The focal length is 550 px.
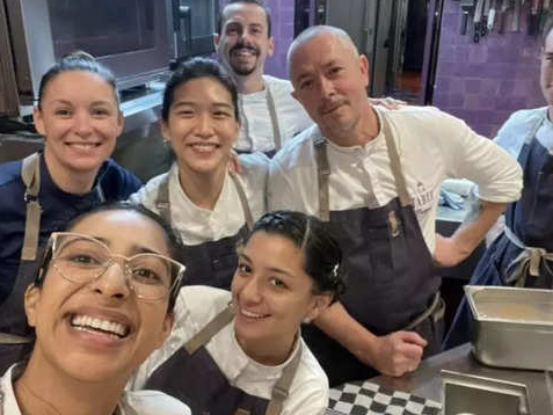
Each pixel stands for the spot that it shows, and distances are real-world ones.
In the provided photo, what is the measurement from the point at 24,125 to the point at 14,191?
38cm

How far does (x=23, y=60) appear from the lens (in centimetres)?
141

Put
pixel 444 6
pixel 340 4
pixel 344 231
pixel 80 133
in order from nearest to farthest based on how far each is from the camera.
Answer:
pixel 80 133 → pixel 344 231 → pixel 444 6 → pixel 340 4

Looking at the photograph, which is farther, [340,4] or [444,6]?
[340,4]

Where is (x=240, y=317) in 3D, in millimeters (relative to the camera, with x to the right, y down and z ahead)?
(-72, 219, 1095)

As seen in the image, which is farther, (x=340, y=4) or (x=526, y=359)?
(x=340, y=4)

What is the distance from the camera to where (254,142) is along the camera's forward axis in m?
2.04

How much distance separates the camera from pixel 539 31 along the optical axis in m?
3.15

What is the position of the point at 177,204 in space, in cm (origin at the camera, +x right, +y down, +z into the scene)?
(-24, -1, 137)

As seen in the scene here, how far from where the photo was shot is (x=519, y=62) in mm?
3271

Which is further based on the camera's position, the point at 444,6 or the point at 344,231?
the point at 444,6

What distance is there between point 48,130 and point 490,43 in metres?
2.84

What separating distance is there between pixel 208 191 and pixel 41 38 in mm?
587

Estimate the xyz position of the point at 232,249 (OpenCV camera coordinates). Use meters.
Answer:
(-0.11, 0.11, 1.39)

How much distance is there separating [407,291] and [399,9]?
13.1 feet

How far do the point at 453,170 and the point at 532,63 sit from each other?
6.72 ft

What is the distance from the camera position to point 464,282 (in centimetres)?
267

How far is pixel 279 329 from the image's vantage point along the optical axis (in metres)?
1.09

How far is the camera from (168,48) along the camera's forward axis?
2076 millimetres

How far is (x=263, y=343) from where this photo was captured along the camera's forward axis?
3.62 feet

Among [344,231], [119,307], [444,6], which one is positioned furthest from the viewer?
[444,6]

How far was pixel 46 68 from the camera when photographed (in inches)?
57.3

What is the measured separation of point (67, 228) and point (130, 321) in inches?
8.0
